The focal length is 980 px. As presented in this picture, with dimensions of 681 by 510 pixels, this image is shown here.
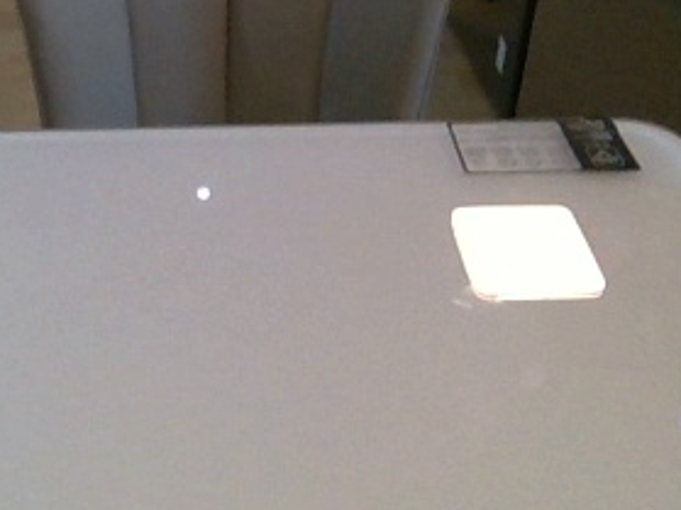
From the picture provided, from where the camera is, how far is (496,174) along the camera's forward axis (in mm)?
772

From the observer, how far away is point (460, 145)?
80.0cm

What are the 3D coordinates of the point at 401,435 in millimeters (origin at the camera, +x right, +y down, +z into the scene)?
(32, 99, 559)

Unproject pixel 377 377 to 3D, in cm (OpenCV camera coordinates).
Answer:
(2.0, 7.1, 59.3)

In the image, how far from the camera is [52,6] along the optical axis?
0.95m

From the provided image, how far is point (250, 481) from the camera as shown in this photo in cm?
52.0

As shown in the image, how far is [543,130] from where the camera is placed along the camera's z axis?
0.82 metres

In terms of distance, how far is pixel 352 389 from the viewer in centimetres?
58.2

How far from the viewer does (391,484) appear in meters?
0.53

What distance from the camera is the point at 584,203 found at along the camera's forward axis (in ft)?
2.45

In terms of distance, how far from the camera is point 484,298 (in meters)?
0.66

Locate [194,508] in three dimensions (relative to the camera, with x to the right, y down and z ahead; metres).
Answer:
(-0.075, 0.128, 0.501)
